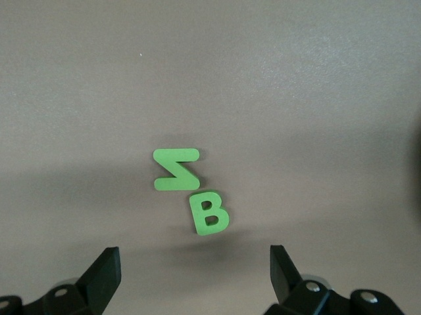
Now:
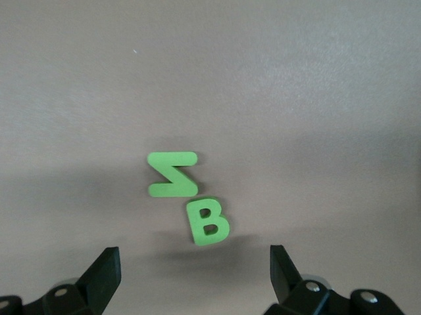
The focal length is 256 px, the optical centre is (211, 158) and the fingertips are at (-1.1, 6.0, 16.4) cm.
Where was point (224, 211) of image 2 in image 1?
[224, 203]
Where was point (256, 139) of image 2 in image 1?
[254, 136]
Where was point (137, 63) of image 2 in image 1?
[143, 65]
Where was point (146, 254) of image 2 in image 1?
[151, 243]
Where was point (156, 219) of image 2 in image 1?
[161, 211]
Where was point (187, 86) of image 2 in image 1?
[189, 87]
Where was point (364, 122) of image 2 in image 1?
[354, 120]
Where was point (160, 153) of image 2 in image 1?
[164, 149]
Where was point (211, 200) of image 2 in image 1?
[212, 193]
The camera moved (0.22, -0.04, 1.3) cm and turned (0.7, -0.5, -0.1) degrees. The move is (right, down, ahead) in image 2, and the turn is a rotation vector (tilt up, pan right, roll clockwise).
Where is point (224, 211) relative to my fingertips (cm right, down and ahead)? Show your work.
Same point in image 1: (224, 203)
Lens distortion: small
Without the rotation = (224, 203) rotated by (-0.7, 0.5, 0.1) degrees = (226, 206)
Disparity in y = 206 − 211 = -5 px, too small to triangulate
Depth by eye ≈ 17.7 cm
Right of the camera = (x − centre x) × depth / focal length = (224 − 211) × 17.7 / 256 = 0.9 cm
Down from the camera = (y − centre y) × depth / focal length = (211 − 158) × 17.7 / 256 = 3.7 cm
From the fingertips = (right, down, depth) − fingertips = (0.9, 3.7, 17.7) − (-1.1, 6.0, 16.4) = (2.0, -2.3, 1.3) cm
Would the fingertips close on that exact spot? no
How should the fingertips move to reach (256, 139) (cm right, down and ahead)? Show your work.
Same point in image 1: (254, 136)
Lens distortion: small
Without the rotation = (254, 136) rotated by (-0.7, 0.5, 0.1) degrees = (256, 139)
Disparity in x = 256 − 256 = 0 px, too small to triangulate
Depth by eye ≈ 17.1 cm
Right of the camera = (x − centre x) × depth / focal length = (256 − 211) × 17.1 / 256 = 3.0 cm
Down from the camera = (y − centre y) × depth / focal length = (139 − 158) × 17.1 / 256 = -1.3 cm
From the fingertips = (right, down, depth) − fingertips = (3.0, -1.3, 17.1) − (-1.1, 6.0, 16.4) = (4.1, -7.3, 0.7) cm
Would the fingertips close on that exact spot? no
